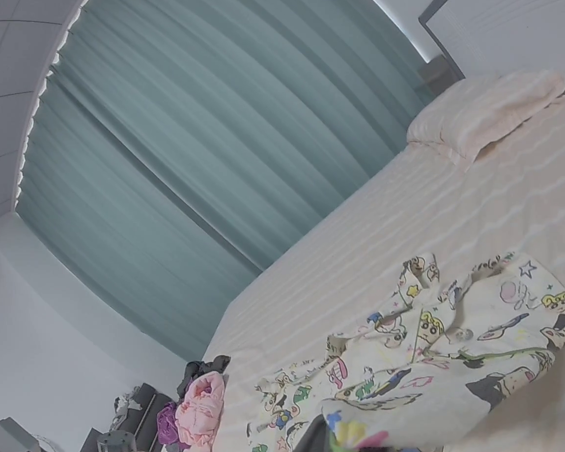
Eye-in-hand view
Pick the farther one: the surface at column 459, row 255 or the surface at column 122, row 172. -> the surface at column 122, row 172
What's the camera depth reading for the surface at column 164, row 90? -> 1.59 metres
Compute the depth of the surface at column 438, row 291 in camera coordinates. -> 0.34 metres
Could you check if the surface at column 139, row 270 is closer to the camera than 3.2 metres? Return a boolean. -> true
